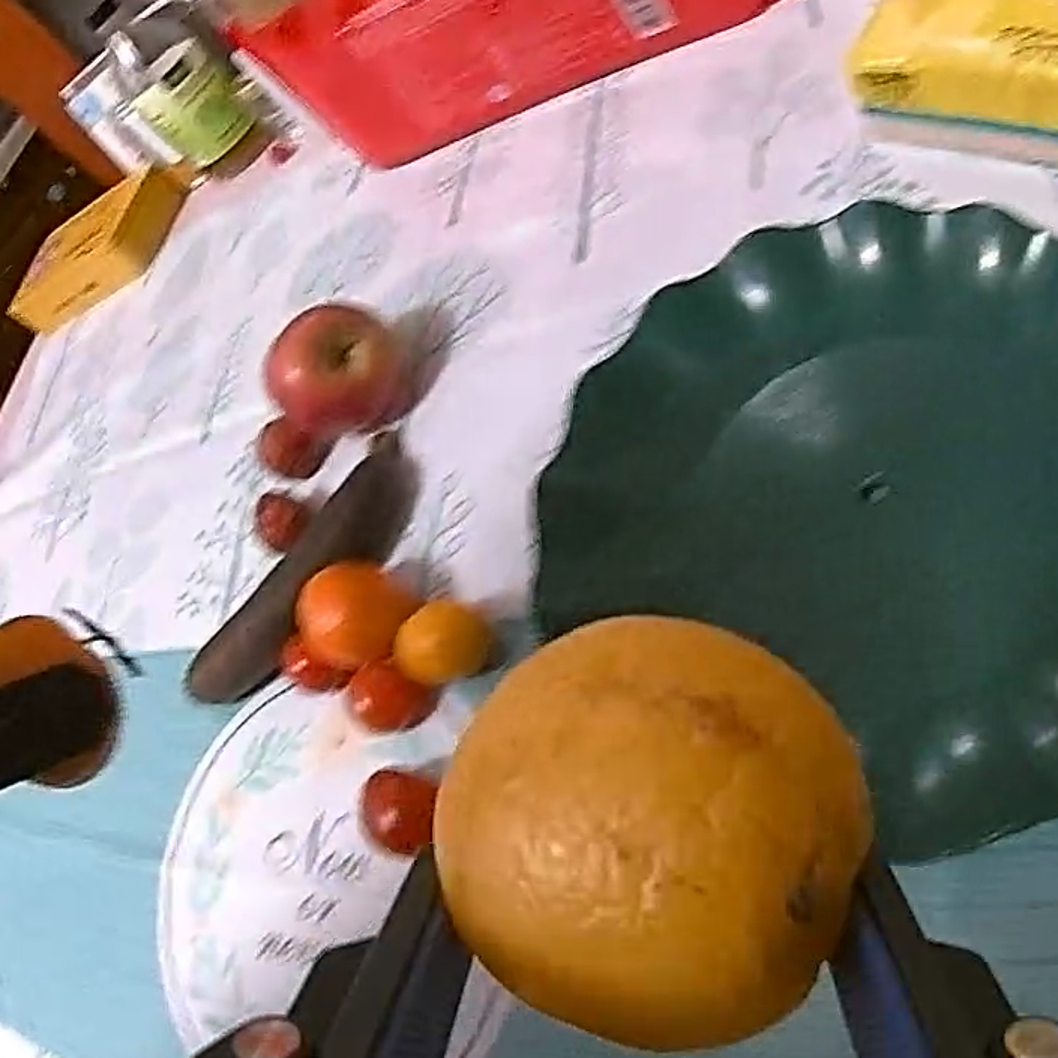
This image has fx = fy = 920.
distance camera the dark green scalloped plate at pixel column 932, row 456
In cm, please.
29.3 cm

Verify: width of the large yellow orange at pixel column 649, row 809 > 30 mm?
Yes

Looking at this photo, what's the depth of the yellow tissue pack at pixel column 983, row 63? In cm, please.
29.6 cm

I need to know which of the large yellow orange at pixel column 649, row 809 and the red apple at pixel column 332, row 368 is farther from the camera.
The red apple

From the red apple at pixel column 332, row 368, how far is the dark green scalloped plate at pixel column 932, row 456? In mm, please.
261 mm

